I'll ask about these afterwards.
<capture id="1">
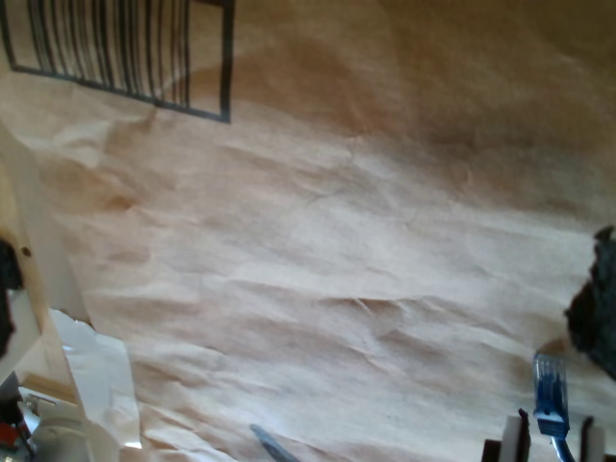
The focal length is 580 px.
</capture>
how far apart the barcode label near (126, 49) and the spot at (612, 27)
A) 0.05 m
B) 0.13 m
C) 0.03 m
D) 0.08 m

B)

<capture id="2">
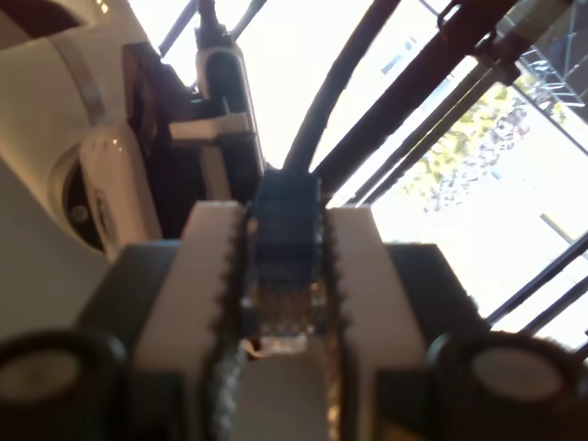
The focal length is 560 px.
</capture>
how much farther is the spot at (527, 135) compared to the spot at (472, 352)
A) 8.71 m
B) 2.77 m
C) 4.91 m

B)

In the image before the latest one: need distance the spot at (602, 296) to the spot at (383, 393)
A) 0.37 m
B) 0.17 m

B)

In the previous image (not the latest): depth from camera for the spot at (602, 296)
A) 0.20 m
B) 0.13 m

B)

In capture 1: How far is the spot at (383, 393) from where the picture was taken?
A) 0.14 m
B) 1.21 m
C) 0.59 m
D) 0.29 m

D)

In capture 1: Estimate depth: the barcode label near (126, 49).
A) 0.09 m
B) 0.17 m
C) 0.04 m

B)

